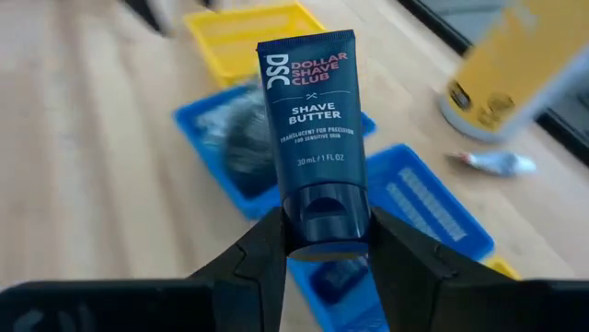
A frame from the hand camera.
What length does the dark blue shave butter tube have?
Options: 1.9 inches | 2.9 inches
2.9 inches
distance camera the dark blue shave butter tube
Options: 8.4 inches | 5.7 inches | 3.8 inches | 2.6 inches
3.8 inches
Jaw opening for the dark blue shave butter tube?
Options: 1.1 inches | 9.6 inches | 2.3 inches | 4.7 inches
1.1 inches
